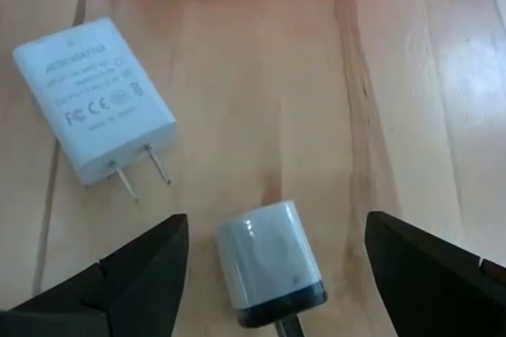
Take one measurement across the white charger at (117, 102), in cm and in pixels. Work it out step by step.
True span ≈ 3.5 cm
Edge pixels: (56, 136), (152, 83)
Span in the image = √((152 - 56)² + (136 - 83)²) = 110 px
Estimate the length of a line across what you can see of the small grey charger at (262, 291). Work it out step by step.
True span ≈ 3.0 cm
Edge pixels: (231, 302), (318, 274)
Span in the image = √((318 - 231)² + (302 - 274)²) = 91 px
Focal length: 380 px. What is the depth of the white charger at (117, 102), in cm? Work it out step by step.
Distance from the camera = focal length · true span / span in the image = 380 · 3.5 / 110 = 12.1 cm
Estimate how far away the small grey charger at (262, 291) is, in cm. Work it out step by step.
Distance from the camera = focal length · true span / span in the image = 380 · 3.0 / 91 = 12.5 cm
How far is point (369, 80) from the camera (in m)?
0.184
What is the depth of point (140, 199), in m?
0.143
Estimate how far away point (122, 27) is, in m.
0.158
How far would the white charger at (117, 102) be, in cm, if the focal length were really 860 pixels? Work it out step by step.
Distance from the camera = focal length · true span / span in the image = 860 · 3.5 / 110 = 27.4 cm
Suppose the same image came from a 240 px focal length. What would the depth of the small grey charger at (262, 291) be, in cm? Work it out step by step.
Distance from the camera = focal length · true span / span in the image = 240 · 3.0 / 91 = 7.9 cm
